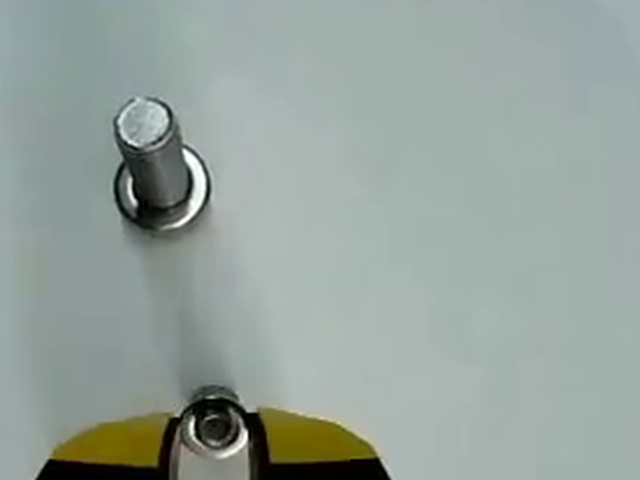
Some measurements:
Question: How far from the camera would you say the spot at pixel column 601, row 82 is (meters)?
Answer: About 0.27 meters from the camera.

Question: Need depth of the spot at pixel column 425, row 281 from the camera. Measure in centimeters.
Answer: That's 21 centimeters.

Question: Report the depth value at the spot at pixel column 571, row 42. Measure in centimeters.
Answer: It's about 27 centimeters away.

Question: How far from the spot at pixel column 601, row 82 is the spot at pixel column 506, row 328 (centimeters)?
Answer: I get 18 centimeters.

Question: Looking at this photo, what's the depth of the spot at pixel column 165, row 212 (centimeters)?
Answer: Somewhere near 17 centimeters.

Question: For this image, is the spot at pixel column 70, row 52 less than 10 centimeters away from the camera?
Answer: no

